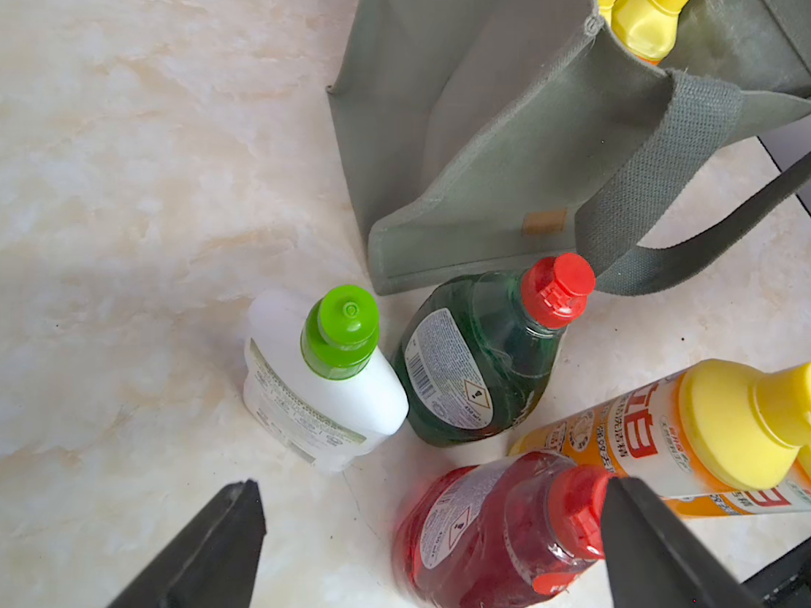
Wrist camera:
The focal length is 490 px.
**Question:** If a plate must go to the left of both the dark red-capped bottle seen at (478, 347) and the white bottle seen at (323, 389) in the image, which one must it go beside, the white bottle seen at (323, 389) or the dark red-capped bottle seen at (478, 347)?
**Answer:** The white bottle

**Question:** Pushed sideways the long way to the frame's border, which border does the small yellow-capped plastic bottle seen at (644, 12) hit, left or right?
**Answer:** Left

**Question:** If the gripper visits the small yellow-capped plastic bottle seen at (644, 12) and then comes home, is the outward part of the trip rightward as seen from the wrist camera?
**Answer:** Yes

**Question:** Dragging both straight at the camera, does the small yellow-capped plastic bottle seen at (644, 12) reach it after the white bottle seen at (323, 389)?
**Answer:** Yes

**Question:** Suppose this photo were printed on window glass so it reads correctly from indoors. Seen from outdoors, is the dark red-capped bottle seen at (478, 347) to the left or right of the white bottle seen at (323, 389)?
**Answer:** Left

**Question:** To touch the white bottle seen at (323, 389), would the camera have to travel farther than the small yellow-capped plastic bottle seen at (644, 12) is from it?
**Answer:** No

